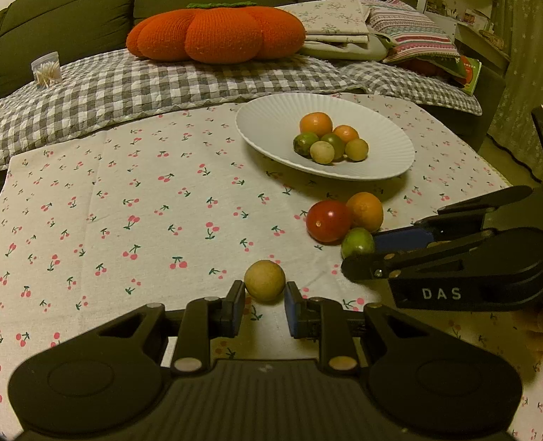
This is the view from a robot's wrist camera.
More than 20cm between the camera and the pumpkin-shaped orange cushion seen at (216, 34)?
Yes
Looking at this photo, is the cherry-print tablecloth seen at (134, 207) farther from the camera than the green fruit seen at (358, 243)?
Yes
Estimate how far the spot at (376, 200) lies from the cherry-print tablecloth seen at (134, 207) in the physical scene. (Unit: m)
Just about 0.221m.
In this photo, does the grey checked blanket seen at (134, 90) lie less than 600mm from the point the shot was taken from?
Yes
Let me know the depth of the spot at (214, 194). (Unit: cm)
Looks like 24.4cm.
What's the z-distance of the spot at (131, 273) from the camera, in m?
Close to 0.180m.
